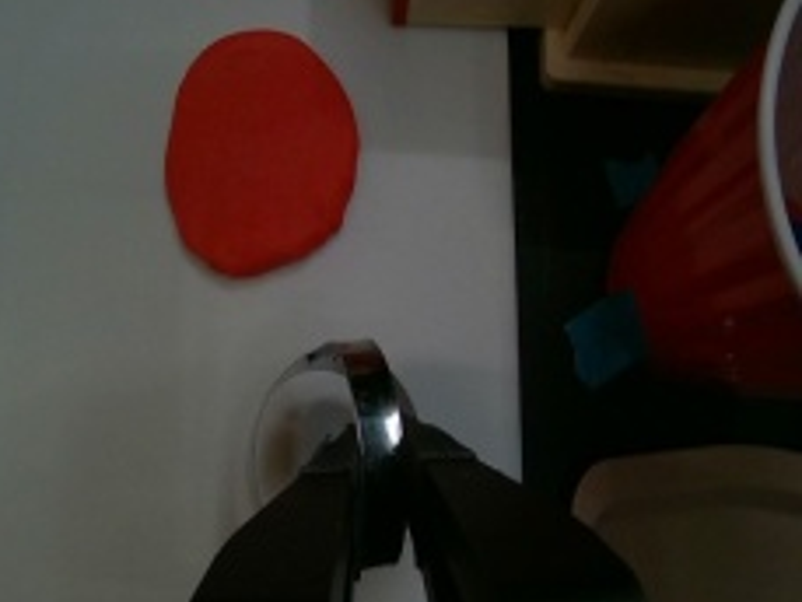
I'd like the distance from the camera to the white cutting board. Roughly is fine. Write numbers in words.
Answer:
twenty-two centimetres
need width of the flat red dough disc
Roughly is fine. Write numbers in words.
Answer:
eight centimetres
